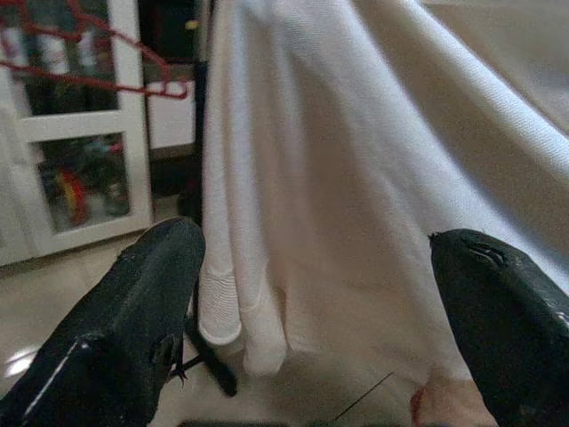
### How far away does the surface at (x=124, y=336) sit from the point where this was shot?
Roughly 6.2cm.

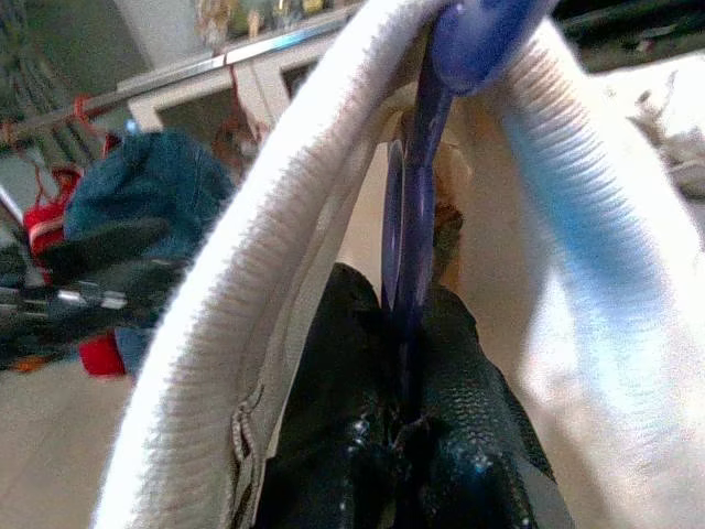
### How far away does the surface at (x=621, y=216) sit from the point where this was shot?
Roughly 6.3cm.

